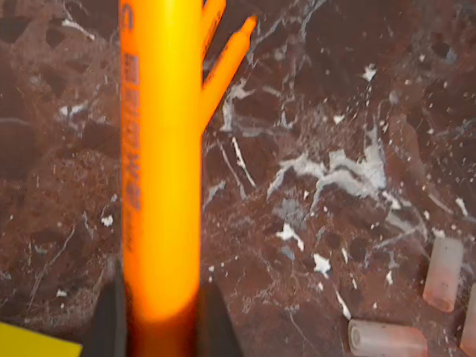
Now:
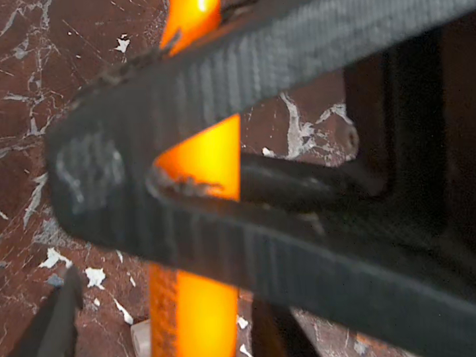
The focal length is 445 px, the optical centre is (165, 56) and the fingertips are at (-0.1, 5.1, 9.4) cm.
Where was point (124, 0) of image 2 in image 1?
[375, 35]
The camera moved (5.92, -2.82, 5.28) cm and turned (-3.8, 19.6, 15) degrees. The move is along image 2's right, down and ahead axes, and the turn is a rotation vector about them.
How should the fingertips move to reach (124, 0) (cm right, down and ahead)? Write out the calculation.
Same point in image 1: (375, 35)
Lens distortion: small
Without the rotation = (375, 35) rotated by (3.8, -19.6, -15) degrees = (197, -22)
Disparity in x = 197 − 124 = 73 px
Pixels from centre = 197 − 165 = 32 px
Depth = (focal length × move right − pixels from centre × move ahead) ÷ disparity = (445 × 5.92 − 32 × 5.28) ÷ 73 = (2634.4 − 168.96) ÷ 73 = 2465.44 ÷ 73 = 33.8 cm
Right of the camera ≈ -3.1 cm
Down from the camera ≈ -3.9 cm
From the fingertips = (right, down, depth) − fingertips = (-3.1, -3.9, 33.8) − (-0.1, 5.1, 9.4) = (-3.0, -9.0, 24.4) cm
Between the fingers? no
